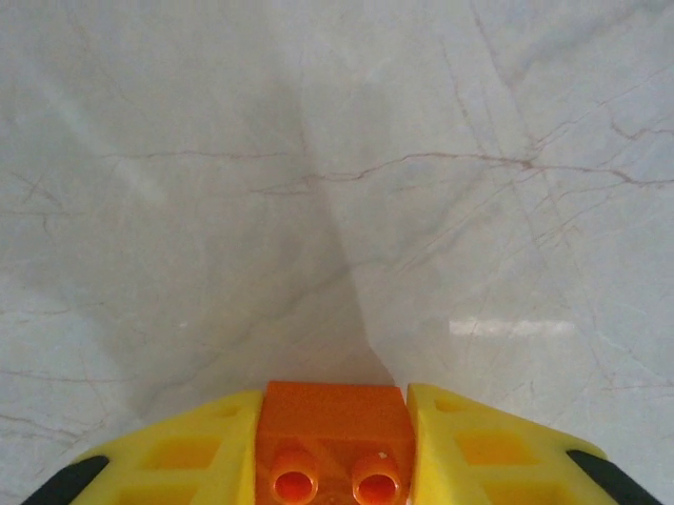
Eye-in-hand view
The direct distance between the small orange brick at 335,419 and the spot at 364,182 works out to 5 cm.
The direct distance between the spot at 103,419 and the spot at 23,81 works out to 8 cm.
The direct distance between the spot at 375,260 and the spot at 182,136 works out to 5 cm.
The direct distance between the spot at 587,88 and the spot at 362,46 works out to 5 cm.
